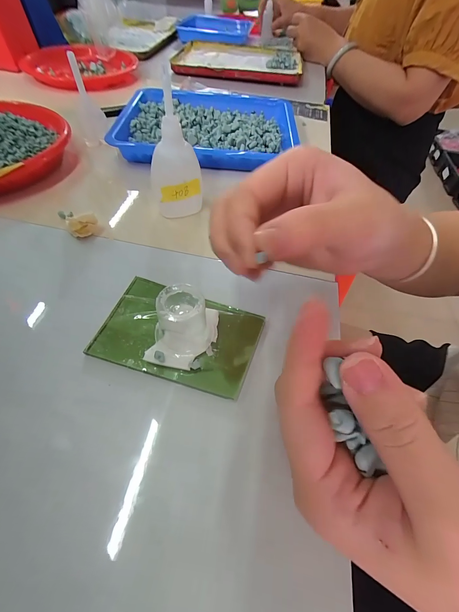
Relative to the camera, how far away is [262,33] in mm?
703

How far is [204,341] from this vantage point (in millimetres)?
175

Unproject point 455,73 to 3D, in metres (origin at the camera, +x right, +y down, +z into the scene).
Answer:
(0.389, -0.400, 0.455)

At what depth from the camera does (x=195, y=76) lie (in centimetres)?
47.5

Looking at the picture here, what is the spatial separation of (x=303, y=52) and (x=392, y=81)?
200 mm

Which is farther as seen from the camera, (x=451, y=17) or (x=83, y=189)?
(x=451, y=17)

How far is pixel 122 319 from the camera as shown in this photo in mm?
184

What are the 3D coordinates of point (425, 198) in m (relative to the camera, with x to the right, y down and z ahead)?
(1.304, -0.716, 1.757)

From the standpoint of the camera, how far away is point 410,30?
454 mm

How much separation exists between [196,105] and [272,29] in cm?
57.3

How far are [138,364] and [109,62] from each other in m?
0.603

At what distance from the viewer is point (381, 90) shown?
511 millimetres

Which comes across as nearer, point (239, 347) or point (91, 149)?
point (239, 347)

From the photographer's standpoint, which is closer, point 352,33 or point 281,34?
point 352,33

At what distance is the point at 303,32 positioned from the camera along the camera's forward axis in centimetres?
53.8

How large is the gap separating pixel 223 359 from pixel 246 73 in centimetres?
53.4

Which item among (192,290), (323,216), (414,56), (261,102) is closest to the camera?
(323,216)

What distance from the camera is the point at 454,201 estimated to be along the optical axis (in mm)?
1755

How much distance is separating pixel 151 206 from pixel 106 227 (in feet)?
0.157

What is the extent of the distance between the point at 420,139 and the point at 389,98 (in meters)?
0.175

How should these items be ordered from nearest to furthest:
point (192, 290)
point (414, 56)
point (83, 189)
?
point (192, 290) < point (83, 189) < point (414, 56)

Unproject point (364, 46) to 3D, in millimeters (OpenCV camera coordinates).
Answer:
(277, -533, 544)

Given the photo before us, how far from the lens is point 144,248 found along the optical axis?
232 mm
